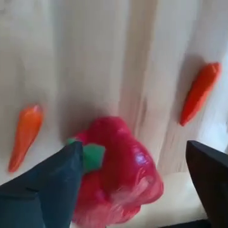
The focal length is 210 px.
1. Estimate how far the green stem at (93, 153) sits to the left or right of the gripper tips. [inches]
left: 1.0
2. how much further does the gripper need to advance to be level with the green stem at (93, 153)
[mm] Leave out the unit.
12
